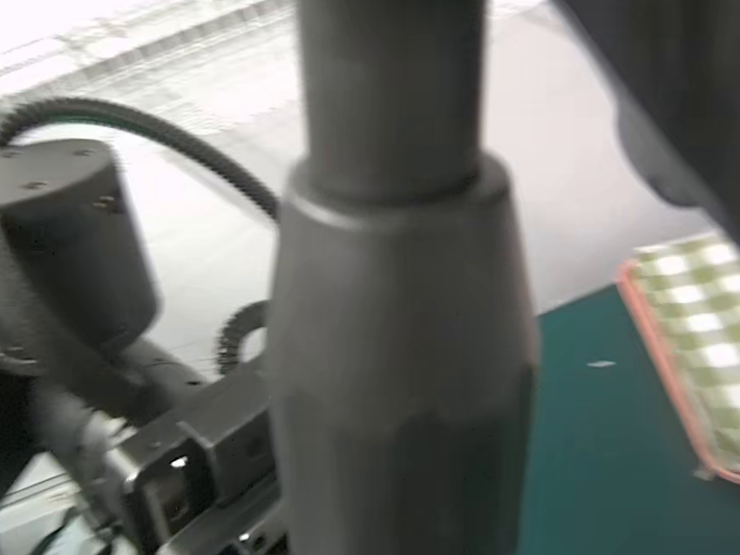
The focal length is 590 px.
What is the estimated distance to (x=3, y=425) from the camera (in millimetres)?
222

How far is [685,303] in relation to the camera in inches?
22.93

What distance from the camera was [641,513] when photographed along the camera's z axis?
0.433 m

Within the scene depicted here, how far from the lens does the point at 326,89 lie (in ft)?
0.154

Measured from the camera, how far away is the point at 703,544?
0.400 m

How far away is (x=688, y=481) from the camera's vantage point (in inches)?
17.39

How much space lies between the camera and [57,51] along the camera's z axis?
0.520 m
